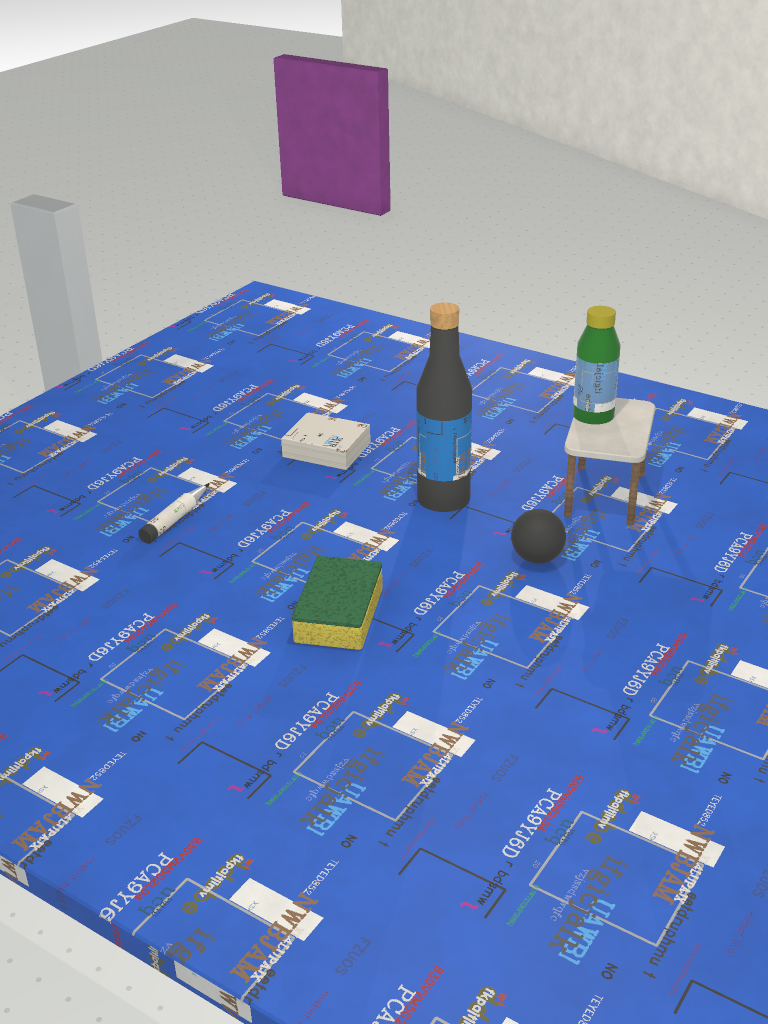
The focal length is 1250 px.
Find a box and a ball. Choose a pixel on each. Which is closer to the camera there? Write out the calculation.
Box: at (326, 440), depth: about 147.8 cm
Ball: at (538, 536), depth: about 126.8 cm
Comparison: 126.8 < 147.8
Closer to the camera: ball
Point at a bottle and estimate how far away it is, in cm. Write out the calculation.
Position in the image: (597, 368)
Edge pixels: (592, 423), (601, 306)
Size in pixels = sqrt((601 - 592)^2 + (423 - 306)^2) = 117 px
Physical size: about 12.9 cm
Depth = focal length * physical size / size in pixels = 1250 * 12.9 / 117 = 137.8 cm
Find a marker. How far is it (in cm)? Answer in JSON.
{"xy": [170, 515], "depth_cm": 136.8}
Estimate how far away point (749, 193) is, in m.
4.196
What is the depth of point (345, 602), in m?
1.199
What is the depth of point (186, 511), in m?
1.390
